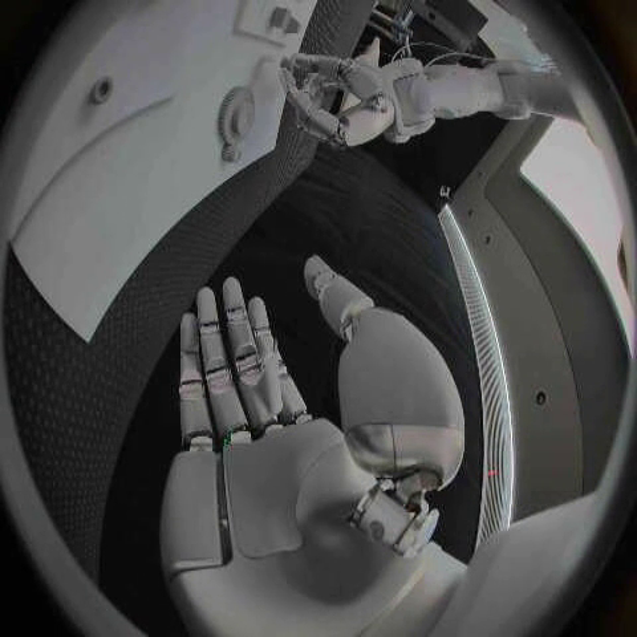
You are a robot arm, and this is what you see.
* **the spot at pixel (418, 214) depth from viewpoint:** 56.8 inches
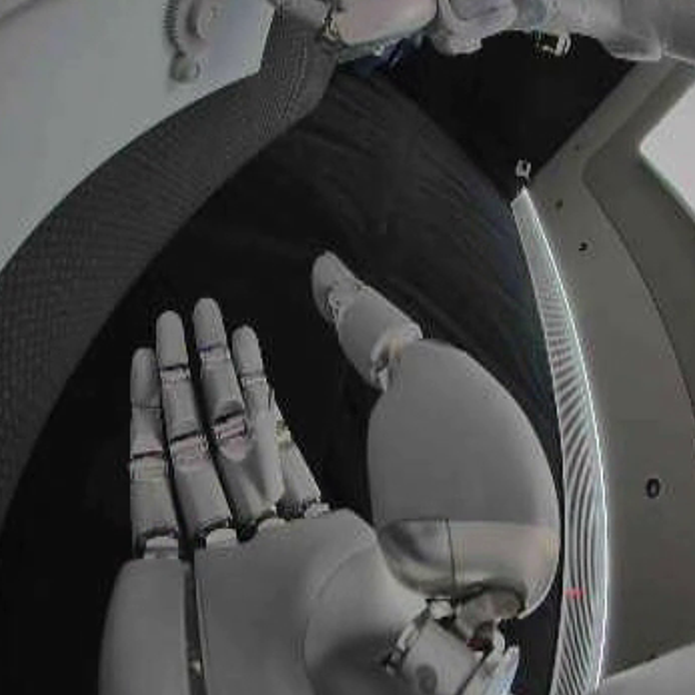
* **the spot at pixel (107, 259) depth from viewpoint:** 7.1 inches
